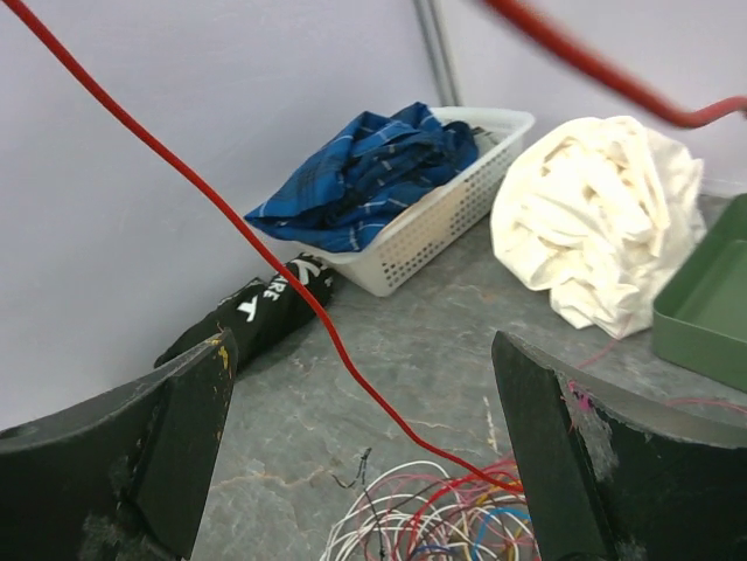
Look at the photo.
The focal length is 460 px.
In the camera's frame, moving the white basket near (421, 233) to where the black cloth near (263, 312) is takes 19.9 cm left, 9.9 cm down and 0.8 cm forward.
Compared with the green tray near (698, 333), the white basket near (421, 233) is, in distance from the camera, farther.
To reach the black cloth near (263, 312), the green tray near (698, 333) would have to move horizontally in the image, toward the left.
